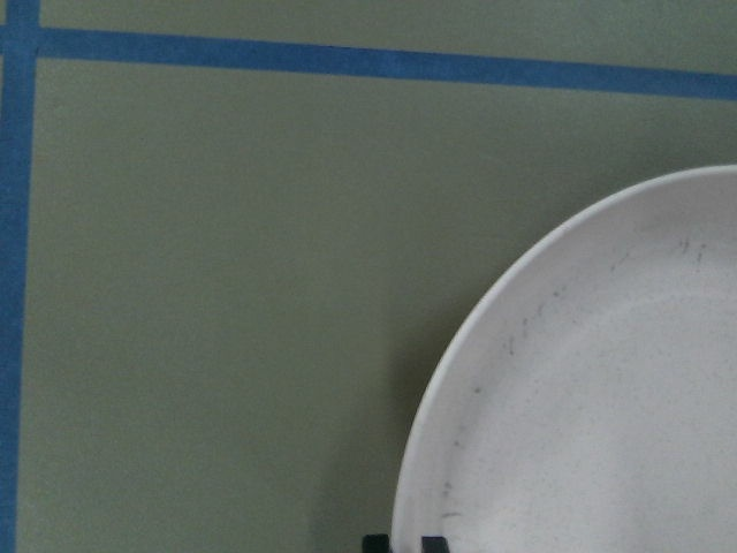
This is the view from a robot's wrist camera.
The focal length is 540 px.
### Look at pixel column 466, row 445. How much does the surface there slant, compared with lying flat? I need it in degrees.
19°.

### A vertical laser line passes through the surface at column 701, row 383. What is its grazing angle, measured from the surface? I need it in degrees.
88°.

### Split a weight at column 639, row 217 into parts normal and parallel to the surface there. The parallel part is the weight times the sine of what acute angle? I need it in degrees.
30°.

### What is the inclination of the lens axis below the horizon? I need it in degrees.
83°.

